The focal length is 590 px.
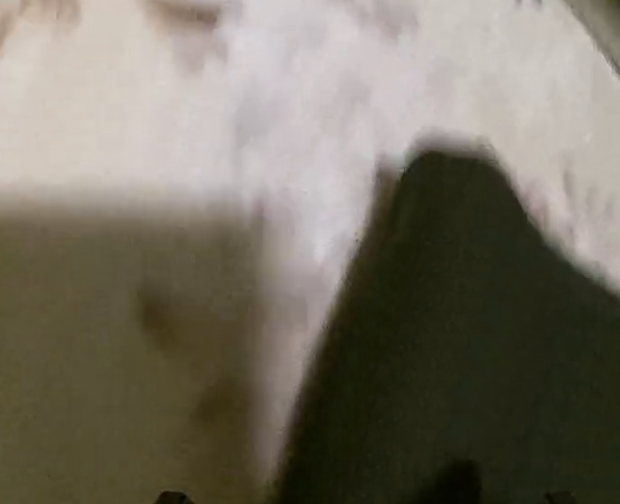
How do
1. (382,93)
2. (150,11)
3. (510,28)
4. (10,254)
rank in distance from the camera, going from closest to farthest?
(10,254), (150,11), (382,93), (510,28)

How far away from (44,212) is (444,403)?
122mm

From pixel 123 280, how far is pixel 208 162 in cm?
4.0

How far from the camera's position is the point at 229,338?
14.8 centimetres

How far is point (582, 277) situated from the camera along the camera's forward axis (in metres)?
0.22

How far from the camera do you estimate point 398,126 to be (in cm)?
19.6

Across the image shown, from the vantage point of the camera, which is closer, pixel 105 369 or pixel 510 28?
pixel 105 369

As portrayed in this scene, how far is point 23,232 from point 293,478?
9.1 centimetres

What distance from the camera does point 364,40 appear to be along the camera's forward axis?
7.77 inches

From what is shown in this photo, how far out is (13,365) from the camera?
0.394ft

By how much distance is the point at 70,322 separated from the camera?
12.9 centimetres

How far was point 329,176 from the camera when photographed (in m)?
0.18

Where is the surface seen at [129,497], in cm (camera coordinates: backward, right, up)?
(-12.6, -4.3, -5.5)

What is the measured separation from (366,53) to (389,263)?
0.07 meters

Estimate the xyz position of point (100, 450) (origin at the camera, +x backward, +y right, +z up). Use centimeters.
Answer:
(-12.5, -4.9, -4.4)

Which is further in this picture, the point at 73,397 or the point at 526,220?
the point at 526,220

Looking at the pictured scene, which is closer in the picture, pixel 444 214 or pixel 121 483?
pixel 121 483

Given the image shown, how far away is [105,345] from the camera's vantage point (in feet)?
0.43

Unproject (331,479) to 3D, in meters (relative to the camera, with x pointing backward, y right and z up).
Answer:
(-0.146, 0.005, -0.059)

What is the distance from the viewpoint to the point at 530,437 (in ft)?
0.59

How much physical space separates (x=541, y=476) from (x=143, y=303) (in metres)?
0.14

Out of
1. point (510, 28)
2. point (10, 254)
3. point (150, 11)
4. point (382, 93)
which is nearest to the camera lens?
point (10, 254)

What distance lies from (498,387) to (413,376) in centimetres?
3.6
